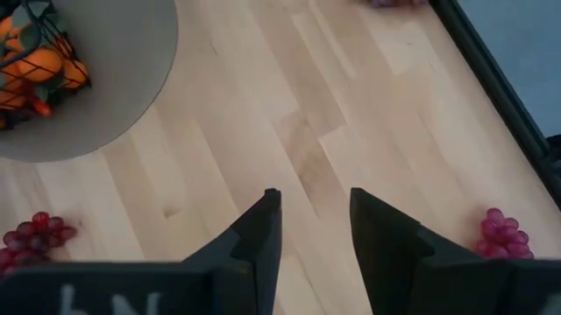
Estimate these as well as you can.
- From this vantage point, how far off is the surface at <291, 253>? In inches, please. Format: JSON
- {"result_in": 13.9}
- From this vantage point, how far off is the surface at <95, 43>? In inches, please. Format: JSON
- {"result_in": 16.2}
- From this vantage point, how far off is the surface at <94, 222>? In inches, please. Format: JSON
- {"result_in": 14.6}
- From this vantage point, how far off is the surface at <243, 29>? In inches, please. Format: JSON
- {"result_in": 16.0}
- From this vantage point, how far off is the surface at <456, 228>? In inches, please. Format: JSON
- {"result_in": 13.7}
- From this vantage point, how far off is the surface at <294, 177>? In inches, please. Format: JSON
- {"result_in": 14.4}
